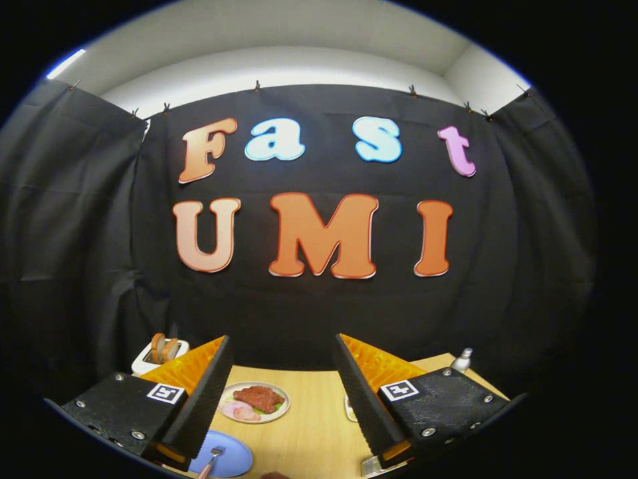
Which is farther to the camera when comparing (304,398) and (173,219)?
(173,219)

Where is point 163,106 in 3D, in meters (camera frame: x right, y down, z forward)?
(-0.815, -0.896, 0.759)

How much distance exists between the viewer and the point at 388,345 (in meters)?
0.69

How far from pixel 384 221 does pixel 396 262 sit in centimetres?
15.5

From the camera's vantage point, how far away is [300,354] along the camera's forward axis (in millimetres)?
696

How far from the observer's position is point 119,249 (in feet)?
2.25

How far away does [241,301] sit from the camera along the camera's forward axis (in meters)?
0.71

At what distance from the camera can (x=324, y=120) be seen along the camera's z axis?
697 mm

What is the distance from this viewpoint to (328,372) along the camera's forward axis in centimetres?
57.2

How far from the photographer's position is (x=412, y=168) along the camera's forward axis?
2.233 feet

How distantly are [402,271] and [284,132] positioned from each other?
690 millimetres

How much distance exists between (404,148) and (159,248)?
1.07 metres

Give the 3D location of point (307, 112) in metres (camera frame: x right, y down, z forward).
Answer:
(-0.021, -0.558, 0.701)

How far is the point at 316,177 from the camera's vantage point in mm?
696

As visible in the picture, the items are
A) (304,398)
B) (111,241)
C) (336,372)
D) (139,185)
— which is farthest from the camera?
(139,185)

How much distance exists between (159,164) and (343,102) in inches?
33.54

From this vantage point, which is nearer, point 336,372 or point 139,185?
point 336,372

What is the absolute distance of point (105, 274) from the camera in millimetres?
597

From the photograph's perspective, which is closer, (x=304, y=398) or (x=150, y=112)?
(x=304, y=398)

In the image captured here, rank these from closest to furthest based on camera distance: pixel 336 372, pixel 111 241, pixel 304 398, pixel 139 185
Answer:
pixel 304 398
pixel 336 372
pixel 111 241
pixel 139 185

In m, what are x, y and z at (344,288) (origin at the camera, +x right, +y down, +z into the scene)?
(0.087, 0.180, 0.690)

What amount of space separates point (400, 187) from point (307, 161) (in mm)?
327

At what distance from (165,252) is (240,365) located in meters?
0.64
